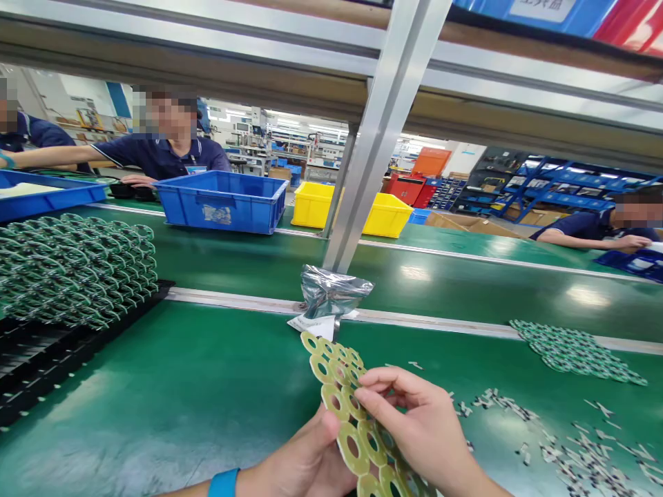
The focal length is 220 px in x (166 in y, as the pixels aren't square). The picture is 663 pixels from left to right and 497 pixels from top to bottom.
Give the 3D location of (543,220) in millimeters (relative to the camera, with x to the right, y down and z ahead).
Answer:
(5435, -937, 5709)

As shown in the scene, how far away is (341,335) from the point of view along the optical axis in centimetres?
38.5

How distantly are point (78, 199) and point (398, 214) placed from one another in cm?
114.2

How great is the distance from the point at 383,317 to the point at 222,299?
0.334m

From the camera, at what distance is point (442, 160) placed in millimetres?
4790

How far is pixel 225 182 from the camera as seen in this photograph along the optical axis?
3.382 ft

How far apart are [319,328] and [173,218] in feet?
2.157

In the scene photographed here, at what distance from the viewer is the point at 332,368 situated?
219mm

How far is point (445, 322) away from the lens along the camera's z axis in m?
0.475

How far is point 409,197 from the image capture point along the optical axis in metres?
5.310

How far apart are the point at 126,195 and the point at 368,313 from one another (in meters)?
1.115

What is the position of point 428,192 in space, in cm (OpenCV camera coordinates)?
(233.4, -179.0, 533.1)

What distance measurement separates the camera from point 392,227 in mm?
894

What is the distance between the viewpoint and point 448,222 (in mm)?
1566

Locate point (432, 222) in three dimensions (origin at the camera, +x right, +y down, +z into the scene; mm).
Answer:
(774, -264, 1692)

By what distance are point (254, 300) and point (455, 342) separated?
413mm

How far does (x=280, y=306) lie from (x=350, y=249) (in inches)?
9.04

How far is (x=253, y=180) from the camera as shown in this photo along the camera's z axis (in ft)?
3.350
